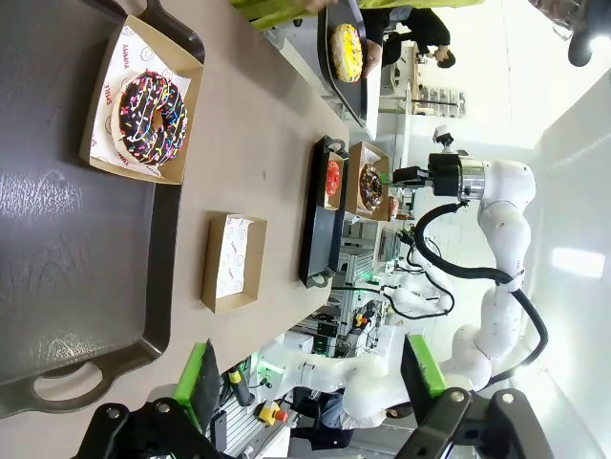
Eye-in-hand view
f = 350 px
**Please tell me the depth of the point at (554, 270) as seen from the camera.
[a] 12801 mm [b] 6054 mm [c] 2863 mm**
c

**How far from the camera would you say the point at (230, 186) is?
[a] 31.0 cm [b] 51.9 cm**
b

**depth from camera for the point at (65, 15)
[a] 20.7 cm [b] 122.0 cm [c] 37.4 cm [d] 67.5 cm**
a

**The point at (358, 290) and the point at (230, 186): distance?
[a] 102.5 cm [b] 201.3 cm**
b

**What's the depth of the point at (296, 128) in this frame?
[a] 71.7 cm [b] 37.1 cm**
a

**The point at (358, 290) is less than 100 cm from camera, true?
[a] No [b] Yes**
a

